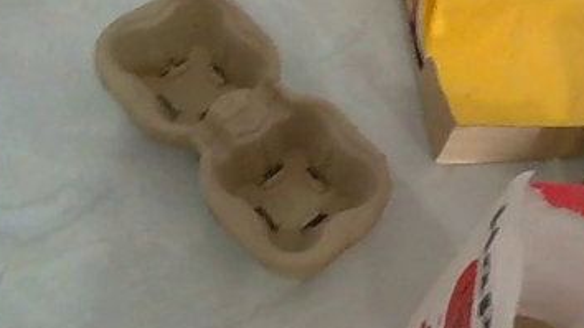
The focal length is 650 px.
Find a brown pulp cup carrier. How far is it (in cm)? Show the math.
Pixel: (292, 178)
Edges: (130, 12), (353, 243)
Apparent size = √((353 - 130)² + (243 - 12)²) = 321 px
True size ≈ 21.3 cm
Depth = focal length · true size / apparent size = 650 · 21.3 / 321 = 43.1 cm
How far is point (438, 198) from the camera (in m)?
0.48
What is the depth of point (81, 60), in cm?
47.6
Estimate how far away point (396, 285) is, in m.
0.44
